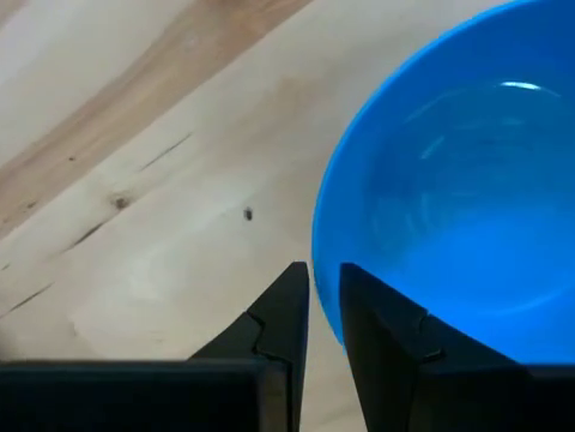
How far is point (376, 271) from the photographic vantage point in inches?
5.59

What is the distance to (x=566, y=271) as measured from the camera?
140mm

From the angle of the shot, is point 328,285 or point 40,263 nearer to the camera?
point 328,285

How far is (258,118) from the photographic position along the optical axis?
0.149 meters

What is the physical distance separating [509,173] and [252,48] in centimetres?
10.1

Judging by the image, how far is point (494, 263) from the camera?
0.143 meters

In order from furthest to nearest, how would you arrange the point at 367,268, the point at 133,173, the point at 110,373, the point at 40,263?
the point at 40,263 > the point at 133,173 > the point at 367,268 > the point at 110,373

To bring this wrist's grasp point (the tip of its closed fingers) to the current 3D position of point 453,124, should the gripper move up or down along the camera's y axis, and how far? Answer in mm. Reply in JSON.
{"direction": "up", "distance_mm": 51}

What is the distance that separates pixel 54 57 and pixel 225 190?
3.35 inches

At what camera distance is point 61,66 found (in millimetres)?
154

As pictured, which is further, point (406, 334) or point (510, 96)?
point (510, 96)

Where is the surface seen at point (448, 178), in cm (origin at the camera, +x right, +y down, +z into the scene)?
(5.7, -1.3, 13.6)

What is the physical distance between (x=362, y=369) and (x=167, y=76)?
0.126 m

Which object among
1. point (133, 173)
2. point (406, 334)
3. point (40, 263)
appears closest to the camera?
point (406, 334)

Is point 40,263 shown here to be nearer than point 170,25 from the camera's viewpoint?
No

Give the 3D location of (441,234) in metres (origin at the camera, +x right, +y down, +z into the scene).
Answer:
(0.057, 0.007, 0.142)

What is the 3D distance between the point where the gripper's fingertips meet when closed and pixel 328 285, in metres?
0.008

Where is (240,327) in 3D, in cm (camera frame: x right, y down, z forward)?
(-0.8, 2.0, 6.9)

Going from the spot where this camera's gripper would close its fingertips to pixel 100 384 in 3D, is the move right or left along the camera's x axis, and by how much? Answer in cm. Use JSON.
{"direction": "left", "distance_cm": 2.7}

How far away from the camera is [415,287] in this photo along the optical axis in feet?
0.484

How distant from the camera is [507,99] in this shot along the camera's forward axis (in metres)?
0.125

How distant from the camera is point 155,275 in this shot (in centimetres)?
17.8

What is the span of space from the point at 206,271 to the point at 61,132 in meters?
0.085

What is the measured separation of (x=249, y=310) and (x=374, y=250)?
7.6cm

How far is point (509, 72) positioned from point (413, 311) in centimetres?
8.8

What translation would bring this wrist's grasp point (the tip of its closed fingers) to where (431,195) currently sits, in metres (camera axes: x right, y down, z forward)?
(0.041, -0.028, 0.029)

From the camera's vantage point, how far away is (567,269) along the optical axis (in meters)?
0.140
